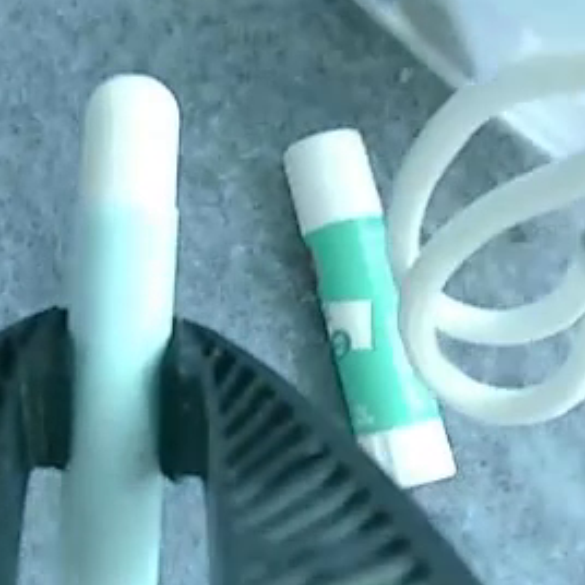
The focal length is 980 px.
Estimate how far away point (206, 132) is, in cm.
25.1
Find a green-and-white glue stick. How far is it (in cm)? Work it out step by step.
Position in the image: (367, 308)
Opposite edges: (314, 134), (414, 484)
Size in pixels = sqrt((414 - 314)**2 + (484 - 134)**2) = 364 px
Real size ~ 8.2 cm
Depth = focal length * real size / size in pixels = 980 * 8.2 / 364 = 22.1 cm
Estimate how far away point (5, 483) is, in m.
0.098
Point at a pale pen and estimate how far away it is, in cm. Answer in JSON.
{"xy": [118, 221], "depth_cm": 11.3}
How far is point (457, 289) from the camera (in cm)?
25.0
